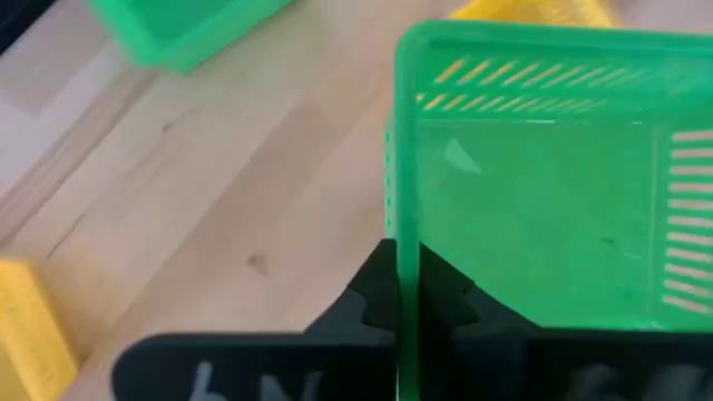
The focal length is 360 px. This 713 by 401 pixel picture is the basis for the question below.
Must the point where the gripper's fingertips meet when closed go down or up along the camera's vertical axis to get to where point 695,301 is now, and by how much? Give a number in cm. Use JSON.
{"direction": "down", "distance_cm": 3.1}

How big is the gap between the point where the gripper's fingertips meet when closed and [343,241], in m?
0.183

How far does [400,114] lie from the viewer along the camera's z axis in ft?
0.288

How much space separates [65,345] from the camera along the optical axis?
25.5 cm

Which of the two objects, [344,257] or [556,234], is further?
[344,257]

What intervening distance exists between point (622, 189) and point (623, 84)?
2.70 inches

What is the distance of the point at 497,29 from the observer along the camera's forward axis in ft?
0.321

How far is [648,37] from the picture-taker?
0.348ft

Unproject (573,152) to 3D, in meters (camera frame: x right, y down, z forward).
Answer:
(0.110, -0.024, 0.181)

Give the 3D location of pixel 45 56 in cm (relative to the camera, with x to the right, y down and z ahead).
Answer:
(-23.3, -10.8, 27.0)

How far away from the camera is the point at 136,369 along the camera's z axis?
0.114 ft

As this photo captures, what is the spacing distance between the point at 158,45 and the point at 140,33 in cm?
1.7

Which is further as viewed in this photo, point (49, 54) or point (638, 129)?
point (49, 54)

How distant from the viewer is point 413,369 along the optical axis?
3.01 inches

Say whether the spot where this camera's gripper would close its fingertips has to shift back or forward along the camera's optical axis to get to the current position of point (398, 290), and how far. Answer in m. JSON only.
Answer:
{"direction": "back", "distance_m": 0.035}

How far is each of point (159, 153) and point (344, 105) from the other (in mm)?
149

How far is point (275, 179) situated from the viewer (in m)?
0.287

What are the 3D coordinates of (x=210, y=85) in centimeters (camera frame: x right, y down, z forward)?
(-11.4, -9.1, 28.5)

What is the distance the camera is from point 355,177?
29.6 centimetres

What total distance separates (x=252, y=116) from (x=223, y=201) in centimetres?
7.1

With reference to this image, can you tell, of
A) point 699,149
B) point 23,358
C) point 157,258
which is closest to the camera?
point 699,149

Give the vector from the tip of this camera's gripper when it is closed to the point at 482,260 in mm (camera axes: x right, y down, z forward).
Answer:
(53, 11, 69)

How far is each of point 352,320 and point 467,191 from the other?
0.423 feet

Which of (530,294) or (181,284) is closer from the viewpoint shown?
(530,294)

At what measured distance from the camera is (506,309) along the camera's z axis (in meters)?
0.067

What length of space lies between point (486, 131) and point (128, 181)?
0.833ft

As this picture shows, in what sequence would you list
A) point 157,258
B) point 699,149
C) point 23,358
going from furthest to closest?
point 157,258, point 23,358, point 699,149
